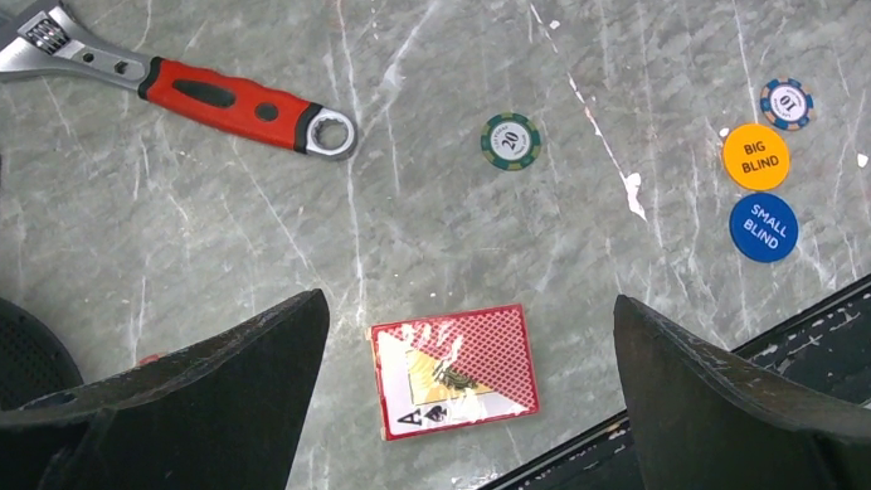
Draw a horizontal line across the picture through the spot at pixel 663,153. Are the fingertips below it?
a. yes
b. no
a.
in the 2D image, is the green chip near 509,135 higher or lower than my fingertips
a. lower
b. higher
b.
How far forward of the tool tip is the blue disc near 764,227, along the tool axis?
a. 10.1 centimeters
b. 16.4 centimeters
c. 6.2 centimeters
b.
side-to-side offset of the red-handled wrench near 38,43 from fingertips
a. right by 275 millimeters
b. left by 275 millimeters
b.
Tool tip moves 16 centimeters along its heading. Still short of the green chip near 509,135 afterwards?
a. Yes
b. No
a.
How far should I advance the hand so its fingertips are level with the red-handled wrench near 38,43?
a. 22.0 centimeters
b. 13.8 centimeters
a.
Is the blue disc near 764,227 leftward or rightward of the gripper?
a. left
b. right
b.
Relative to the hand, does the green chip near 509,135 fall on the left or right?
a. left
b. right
b.
